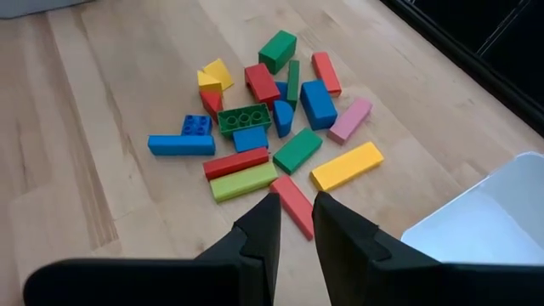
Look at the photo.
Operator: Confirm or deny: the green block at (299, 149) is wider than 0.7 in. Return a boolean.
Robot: true
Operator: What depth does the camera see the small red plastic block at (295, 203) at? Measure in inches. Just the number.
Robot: 12
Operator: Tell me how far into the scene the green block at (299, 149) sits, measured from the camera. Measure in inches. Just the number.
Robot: 13
